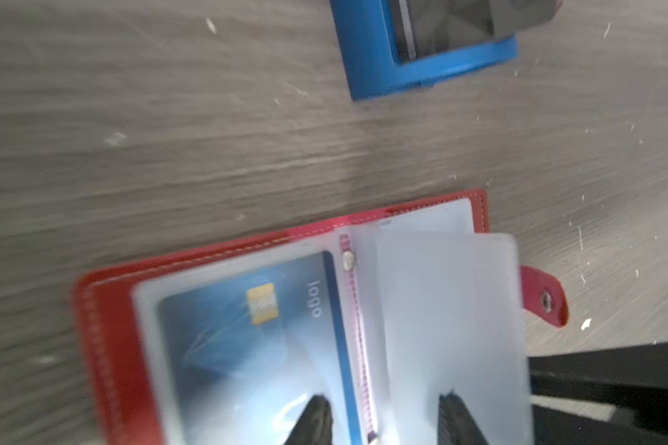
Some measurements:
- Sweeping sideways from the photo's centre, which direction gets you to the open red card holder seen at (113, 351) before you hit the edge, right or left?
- Left.
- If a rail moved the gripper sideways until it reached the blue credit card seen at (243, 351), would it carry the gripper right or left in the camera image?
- Left.
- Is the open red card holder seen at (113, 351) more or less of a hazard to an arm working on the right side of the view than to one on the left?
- Less.
